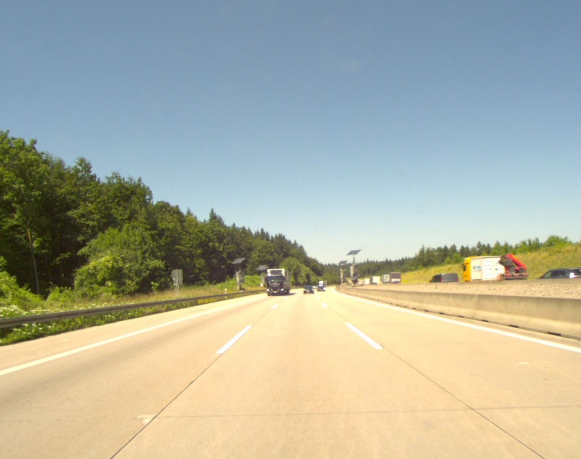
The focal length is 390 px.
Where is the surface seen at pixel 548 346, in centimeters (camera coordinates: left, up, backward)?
(-633, -287, -927)

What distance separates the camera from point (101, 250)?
43.5 metres

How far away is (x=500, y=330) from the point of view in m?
12.5

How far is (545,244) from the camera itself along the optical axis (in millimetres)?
62793

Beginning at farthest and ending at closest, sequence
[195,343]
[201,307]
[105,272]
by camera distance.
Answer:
[105,272]
[201,307]
[195,343]

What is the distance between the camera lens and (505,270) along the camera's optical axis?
40.6m

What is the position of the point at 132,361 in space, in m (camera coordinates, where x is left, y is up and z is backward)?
(3.66, -3.05, -8.81)

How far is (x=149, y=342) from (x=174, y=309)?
15.7 meters

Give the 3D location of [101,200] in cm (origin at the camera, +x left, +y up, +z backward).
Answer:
(2565, 369, -5515)

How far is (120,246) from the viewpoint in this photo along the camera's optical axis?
4212cm

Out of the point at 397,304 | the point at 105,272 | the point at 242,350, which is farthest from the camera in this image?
the point at 105,272

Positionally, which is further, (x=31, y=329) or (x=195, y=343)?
(x=31, y=329)

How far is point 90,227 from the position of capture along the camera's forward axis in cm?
5523

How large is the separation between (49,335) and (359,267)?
2393 inches

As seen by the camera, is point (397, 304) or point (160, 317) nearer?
point (160, 317)

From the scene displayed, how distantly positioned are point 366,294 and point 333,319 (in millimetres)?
25851

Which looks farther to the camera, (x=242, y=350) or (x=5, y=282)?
(x=5, y=282)

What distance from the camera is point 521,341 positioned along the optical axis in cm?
1006

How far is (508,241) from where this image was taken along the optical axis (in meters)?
76.6

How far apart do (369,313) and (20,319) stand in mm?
15394

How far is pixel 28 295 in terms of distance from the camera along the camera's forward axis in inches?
744

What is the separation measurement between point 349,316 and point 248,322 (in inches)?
196

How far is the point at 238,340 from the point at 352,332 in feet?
12.3
